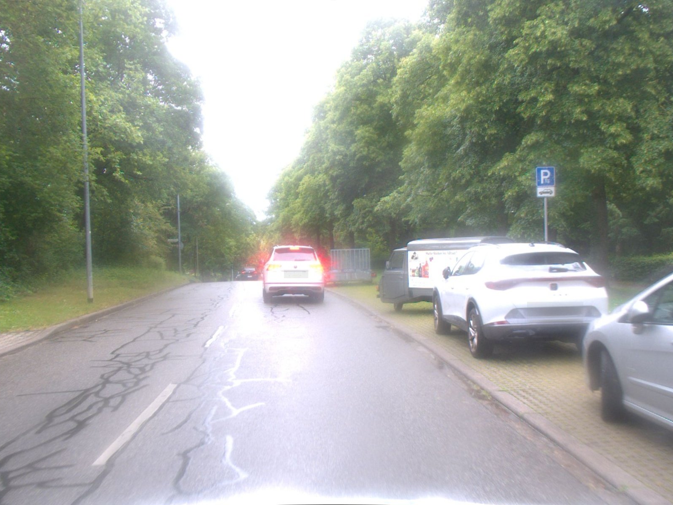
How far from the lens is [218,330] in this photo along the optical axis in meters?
12.9

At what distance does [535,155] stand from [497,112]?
70.1 inches

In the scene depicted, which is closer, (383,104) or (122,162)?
(122,162)

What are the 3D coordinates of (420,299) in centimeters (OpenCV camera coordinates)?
(199, 104, 1608)

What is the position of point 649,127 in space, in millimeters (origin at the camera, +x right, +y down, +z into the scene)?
(7465, -2850, 16264)

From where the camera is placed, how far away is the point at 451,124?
19703mm

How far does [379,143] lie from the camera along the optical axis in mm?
41206

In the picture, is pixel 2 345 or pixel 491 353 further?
pixel 2 345

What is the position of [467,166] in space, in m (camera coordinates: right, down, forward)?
(3.59, -2.26, 18.67)

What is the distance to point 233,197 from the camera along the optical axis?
66541mm

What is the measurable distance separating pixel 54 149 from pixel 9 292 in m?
4.79

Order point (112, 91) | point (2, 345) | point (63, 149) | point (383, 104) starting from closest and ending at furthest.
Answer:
point (2, 345) < point (63, 149) < point (112, 91) < point (383, 104)

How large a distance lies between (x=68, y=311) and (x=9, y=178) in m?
4.09

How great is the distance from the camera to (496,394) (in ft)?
24.2

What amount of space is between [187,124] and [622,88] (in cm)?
1987

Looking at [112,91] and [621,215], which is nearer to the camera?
[112,91]

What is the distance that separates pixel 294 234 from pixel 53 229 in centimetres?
3556

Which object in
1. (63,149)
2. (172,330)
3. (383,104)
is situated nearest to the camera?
(172,330)

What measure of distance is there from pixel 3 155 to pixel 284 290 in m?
8.05

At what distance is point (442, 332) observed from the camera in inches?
479

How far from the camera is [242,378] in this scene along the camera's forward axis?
8115 millimetres

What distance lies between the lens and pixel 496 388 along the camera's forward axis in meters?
7.47

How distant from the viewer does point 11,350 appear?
1176 centimetres
